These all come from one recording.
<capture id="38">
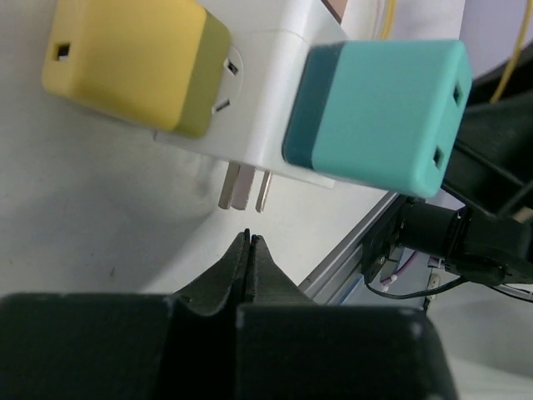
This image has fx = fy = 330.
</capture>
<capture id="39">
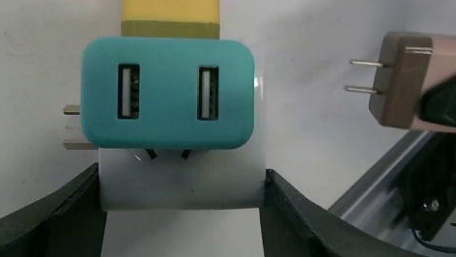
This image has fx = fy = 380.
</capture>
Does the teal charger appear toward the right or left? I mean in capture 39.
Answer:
left
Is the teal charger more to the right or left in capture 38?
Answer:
right
